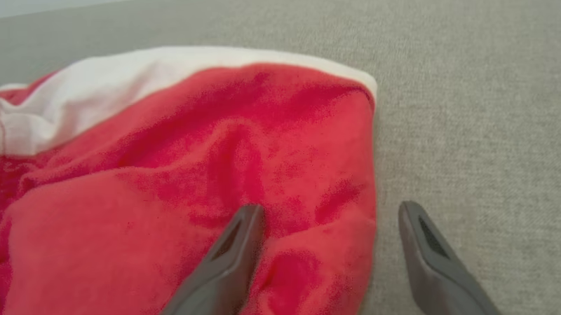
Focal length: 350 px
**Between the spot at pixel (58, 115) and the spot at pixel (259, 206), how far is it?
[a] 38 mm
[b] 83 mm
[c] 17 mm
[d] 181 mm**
[b] 83 mm

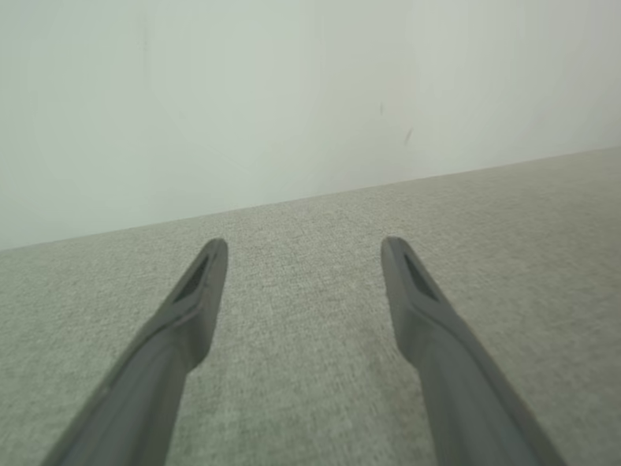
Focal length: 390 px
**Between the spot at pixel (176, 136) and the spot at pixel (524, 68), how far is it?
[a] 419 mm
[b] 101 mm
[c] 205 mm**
[a] 419 mm

